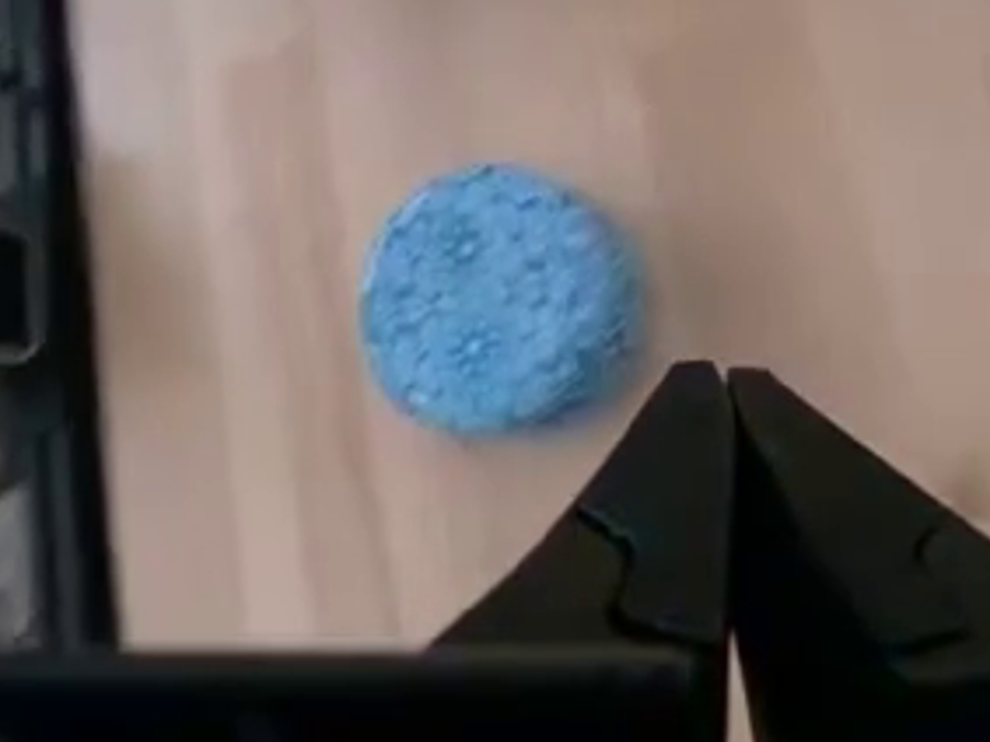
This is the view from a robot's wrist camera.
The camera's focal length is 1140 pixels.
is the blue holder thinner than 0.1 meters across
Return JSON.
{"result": true}
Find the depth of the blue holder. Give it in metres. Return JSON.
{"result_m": 0.248}
